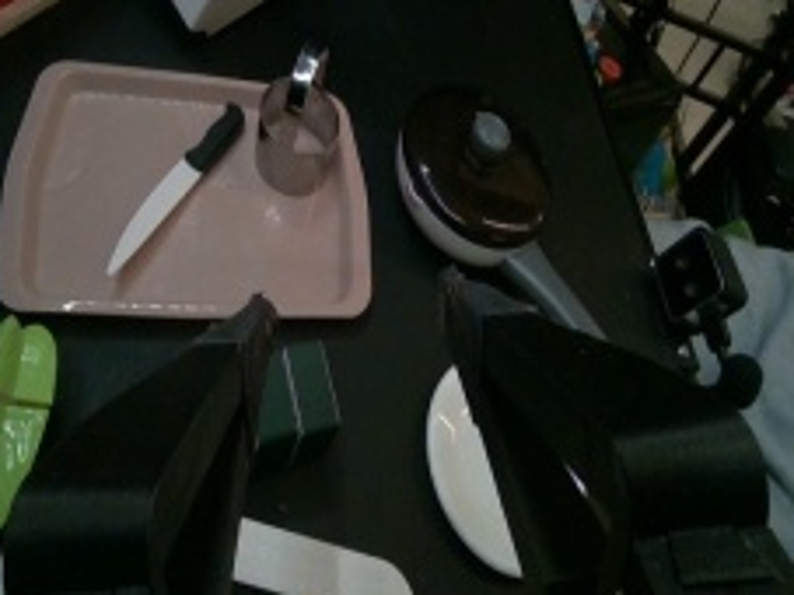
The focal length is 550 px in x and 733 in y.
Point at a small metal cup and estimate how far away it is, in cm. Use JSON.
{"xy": [299, 134], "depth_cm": 38.1}
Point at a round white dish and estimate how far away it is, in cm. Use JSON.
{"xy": [470, 495], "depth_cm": 32.2}
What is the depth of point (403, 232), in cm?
41.3
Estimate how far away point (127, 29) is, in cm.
44.0
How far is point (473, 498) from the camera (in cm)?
32.3
